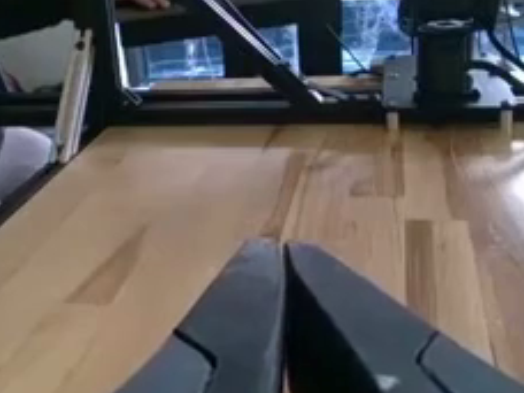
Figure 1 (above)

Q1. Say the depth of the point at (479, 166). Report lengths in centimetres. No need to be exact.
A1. It's 65 centimeters away.

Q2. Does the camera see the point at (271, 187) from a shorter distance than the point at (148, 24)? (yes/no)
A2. yes

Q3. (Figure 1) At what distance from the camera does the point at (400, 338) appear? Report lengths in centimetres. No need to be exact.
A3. About 8 centimeters from the camera.

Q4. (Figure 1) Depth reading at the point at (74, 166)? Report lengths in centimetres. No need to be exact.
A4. I'd say 71 centimeters.

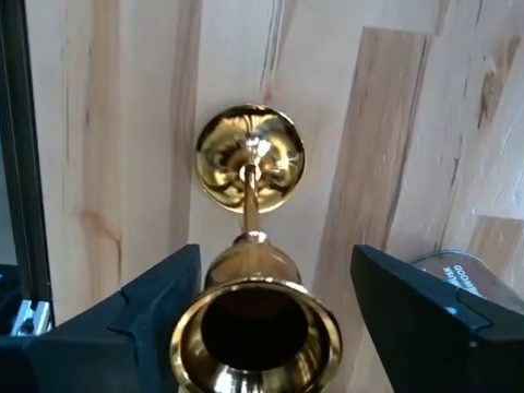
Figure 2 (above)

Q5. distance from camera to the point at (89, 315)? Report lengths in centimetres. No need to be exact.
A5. I'd say 6 centimeters.

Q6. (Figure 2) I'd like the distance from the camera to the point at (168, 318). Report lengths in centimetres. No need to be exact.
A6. Estimated at 7 centimeters.

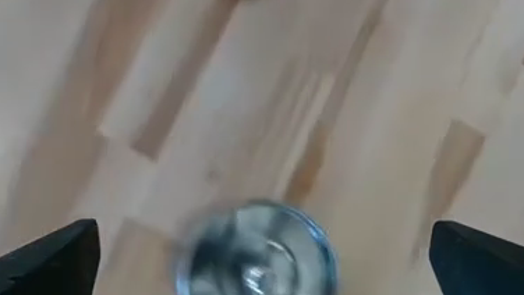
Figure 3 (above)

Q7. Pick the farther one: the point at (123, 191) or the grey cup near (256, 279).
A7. The point at (123, 191) is further away.

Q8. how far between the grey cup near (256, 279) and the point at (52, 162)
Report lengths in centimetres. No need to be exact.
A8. Close to 16 centimeters.

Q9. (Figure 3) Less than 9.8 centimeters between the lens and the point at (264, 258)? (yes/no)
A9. no

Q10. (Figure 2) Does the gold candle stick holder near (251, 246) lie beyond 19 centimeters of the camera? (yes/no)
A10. no

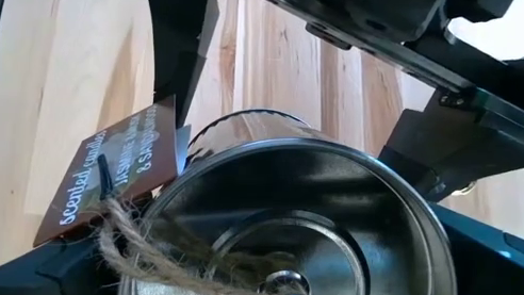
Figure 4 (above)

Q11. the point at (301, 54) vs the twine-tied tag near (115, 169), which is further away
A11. The point at (301, 54) is further.

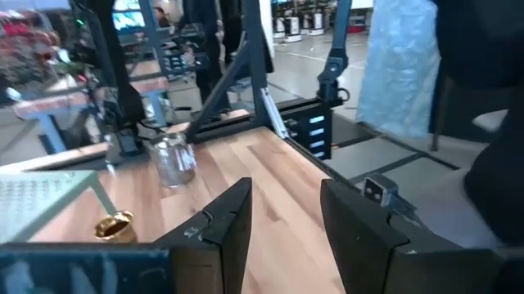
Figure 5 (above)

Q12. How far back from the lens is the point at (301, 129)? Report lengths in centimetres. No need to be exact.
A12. Close to 83 centimeters.

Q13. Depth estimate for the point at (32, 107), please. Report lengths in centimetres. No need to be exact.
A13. It's about 142 centimeters away.

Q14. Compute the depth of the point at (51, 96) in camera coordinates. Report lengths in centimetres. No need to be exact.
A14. Around 149 centimeters.

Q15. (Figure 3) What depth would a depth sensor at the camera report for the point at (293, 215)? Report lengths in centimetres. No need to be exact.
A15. It's 23 centimeters away.

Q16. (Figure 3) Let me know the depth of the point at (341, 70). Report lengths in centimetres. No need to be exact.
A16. I'd estimate 34 centimeters.

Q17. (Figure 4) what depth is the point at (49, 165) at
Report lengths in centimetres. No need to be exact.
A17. 29 centimeters from the camera.

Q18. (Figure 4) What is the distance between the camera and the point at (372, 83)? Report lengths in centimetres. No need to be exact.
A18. Close to 36 centimeters.

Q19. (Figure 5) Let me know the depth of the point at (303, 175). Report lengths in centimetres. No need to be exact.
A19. Estimated at 54 centimeters.

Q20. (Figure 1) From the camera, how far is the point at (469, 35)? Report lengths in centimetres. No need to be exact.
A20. It's roughly 74 centimeters from the lens.

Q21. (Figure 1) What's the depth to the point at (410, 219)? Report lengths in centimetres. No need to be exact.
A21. Roughly 56 centimeters.

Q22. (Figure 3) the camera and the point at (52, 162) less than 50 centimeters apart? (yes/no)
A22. yes

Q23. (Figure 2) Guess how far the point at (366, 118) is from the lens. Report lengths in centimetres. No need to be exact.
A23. I'd say 21 centimeters.

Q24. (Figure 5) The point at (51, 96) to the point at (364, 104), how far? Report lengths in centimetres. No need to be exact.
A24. Estimated: 256 centimeters.

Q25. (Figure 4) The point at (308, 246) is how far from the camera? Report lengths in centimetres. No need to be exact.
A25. 9 centimeters.

